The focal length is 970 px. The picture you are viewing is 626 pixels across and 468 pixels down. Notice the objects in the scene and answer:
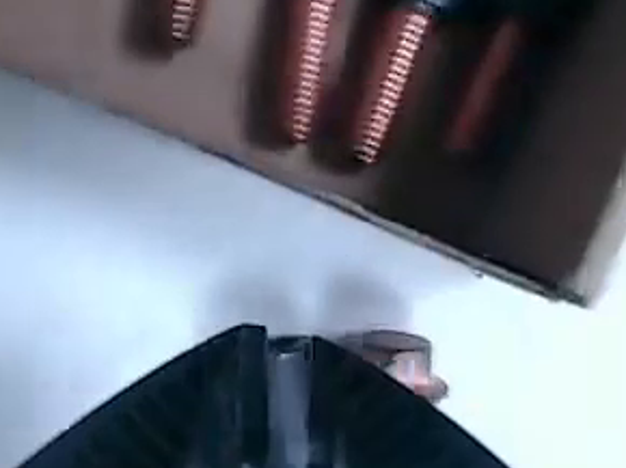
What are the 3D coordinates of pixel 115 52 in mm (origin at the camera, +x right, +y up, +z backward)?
(-36, 33, -178)

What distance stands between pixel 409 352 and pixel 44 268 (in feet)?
0.227

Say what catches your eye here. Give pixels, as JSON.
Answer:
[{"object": "sleeve", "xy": [286, 464]}]

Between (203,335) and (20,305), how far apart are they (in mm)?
34

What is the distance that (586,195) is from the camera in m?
0.136

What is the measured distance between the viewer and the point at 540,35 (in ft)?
0.556

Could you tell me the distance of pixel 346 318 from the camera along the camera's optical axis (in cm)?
18.3

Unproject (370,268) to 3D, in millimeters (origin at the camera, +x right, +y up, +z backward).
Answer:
(11, -7, -183)

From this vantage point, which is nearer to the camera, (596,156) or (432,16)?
(596,156)

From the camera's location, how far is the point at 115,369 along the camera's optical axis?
183 millimetres

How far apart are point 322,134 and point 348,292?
3.0 cm

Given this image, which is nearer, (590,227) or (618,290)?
(590,227)

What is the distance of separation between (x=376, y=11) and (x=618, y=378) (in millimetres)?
83

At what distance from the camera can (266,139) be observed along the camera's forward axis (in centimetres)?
18.0

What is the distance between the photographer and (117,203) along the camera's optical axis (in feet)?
0.595

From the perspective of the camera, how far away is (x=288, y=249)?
182mm

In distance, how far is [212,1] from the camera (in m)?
0.178

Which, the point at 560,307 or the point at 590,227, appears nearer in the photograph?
the point at 590,227
